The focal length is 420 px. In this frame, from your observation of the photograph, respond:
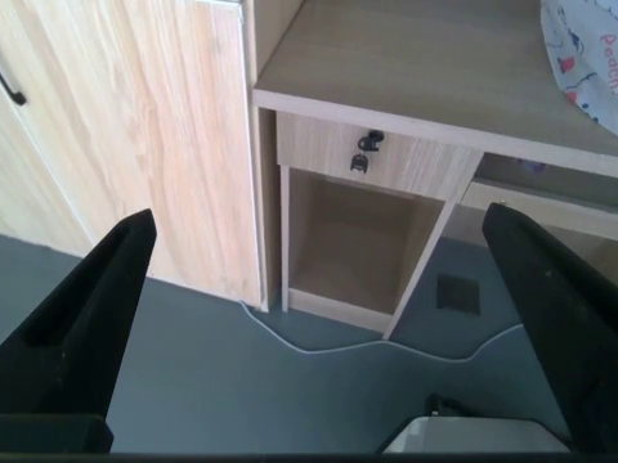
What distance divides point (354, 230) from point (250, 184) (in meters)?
0.52

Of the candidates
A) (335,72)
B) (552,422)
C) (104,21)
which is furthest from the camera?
(552,422)

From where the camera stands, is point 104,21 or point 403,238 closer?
point 104,21

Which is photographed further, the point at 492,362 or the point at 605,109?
the point at 492,362

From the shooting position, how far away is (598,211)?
2.181 ft

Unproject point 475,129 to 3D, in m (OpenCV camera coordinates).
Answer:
(0.221, -0.137, 0.591)

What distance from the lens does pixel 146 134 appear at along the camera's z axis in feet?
2.27

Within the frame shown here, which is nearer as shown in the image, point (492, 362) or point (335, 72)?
point (335, 72)

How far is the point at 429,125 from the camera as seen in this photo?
23.50 inches

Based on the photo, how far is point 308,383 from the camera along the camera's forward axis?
1051 millimetres

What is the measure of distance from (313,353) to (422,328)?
0.31 meters

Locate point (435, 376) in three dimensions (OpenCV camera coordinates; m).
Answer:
(0.316, 0.366, 1.099)

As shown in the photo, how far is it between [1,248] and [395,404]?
1188 millimetres

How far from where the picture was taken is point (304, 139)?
2.165 ft

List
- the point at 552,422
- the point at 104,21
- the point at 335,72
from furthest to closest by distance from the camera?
the point at 552,422 > the point at 335,72 > the point at 104,21

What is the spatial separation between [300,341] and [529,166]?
2.258ft

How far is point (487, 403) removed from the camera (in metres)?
1.07

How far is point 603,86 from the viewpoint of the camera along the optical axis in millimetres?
584

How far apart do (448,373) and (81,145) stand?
0.99 m

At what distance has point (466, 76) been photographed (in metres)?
0.67

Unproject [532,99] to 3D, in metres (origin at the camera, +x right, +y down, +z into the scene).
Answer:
(0.319, -0.190, 0.642)

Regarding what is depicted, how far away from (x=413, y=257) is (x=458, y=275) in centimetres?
42.1

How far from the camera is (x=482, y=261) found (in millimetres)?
1333
